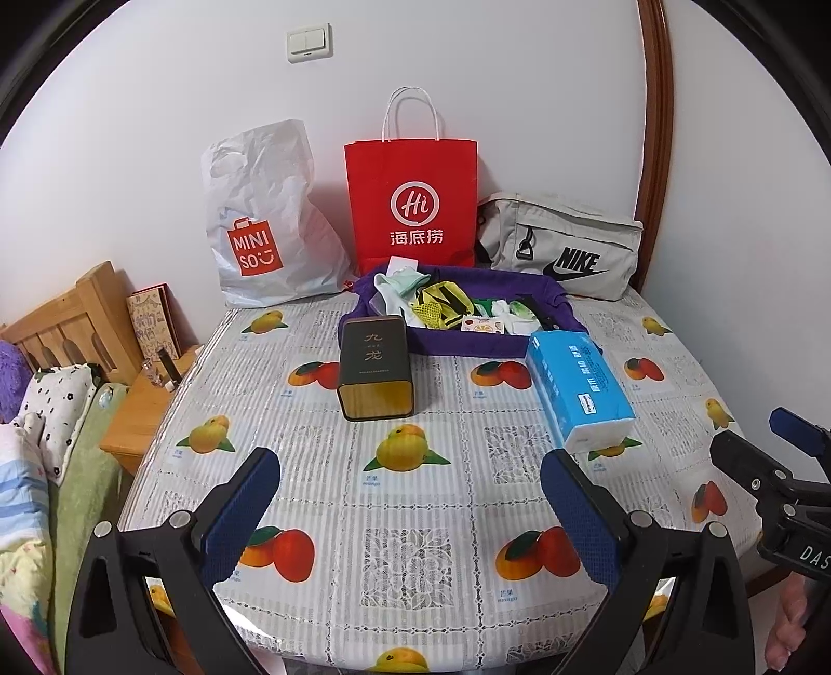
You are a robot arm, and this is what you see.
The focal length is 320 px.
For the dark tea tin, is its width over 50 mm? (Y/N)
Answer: Y
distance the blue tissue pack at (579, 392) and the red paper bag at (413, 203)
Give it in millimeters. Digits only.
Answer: 413
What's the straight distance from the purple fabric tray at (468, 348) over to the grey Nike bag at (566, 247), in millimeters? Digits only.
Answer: 301
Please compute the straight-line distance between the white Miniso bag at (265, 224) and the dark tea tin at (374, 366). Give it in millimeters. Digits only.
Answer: 303
